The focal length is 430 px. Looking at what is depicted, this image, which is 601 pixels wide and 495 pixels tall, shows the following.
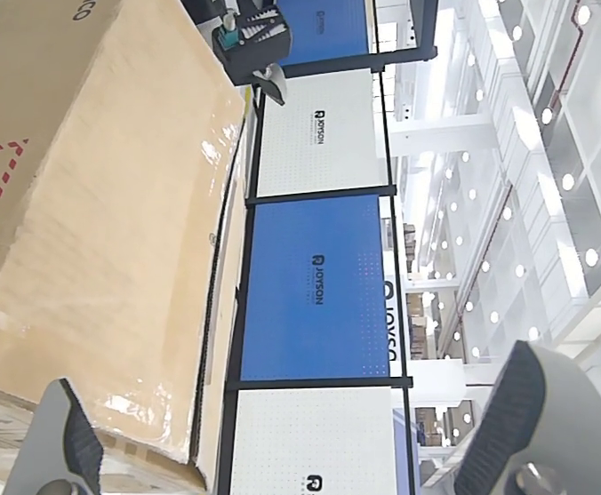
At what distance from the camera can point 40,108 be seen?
0.209 metres

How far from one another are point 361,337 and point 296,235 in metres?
0.890

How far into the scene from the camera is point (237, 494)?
7.153 ft

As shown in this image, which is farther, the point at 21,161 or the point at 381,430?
the point at 381,430

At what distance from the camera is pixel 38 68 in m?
0.234

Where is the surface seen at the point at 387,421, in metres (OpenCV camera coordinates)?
(0.465, 1.014, 2.299)

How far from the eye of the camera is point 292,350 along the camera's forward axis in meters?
2.643

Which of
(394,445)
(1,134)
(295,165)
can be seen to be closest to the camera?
(1,134)

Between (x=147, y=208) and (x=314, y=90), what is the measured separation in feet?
12.127

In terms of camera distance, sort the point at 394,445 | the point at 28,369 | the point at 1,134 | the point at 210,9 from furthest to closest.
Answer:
the point at 394,445
the point at 210,9
the point at 1,134
the point at 28,369

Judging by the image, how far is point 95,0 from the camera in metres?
0.271

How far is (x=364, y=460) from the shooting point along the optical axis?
2190 millimetres

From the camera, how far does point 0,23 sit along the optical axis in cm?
28.6

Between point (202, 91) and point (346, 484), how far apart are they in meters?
2.304

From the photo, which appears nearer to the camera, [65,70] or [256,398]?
[65,70]

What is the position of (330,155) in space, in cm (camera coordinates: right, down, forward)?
(18.1, -63.1, 336.4)

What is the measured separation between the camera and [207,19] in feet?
1.520

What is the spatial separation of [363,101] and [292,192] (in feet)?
3.274

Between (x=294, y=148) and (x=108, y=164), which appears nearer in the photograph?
(x=108, y=164)

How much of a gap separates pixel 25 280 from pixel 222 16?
0.320 meters

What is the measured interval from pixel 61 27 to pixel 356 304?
257.6cm

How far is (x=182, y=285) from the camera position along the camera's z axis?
0.905ft

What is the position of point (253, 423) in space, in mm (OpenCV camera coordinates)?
(-311, 1079, 2413)
